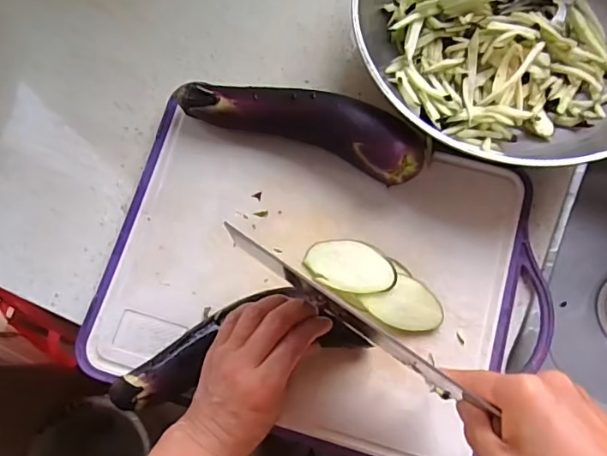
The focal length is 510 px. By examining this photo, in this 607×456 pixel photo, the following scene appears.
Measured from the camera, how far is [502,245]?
48.4 cm

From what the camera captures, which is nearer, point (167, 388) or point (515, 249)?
point (167, 388)

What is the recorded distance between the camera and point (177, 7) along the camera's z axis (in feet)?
1.871

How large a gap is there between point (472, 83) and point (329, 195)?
7.01 inches

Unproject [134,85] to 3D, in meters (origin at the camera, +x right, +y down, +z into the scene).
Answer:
(-0.182, -0.154, 0.547)

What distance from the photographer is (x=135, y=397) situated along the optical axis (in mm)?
421

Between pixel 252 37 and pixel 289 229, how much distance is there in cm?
22.6

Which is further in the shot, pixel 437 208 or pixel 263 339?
pixel 437 208

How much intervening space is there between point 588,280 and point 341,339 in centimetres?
46.1

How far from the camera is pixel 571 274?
0.706m

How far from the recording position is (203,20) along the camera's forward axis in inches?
22.31

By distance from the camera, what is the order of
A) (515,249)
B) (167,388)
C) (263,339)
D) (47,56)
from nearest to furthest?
1. (263,339)
2. (167,388)
3. (515,249)
4. (47,56)

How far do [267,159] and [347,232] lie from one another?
109mm

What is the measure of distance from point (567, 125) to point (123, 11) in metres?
0.487

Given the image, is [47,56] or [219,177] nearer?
[219,177]

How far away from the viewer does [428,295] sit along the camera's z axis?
460 mm

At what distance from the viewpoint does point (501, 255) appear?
1.582ft

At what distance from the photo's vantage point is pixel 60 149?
0.531 metres

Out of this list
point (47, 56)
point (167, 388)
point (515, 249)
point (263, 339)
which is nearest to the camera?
point (263, 339)

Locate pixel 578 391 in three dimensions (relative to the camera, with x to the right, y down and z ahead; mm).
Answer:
(161, 95, 297)

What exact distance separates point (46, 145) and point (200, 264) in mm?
213

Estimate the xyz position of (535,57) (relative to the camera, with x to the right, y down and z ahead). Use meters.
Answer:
(0.225, -0.166, 0.493)

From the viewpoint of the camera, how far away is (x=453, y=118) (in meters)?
0.483
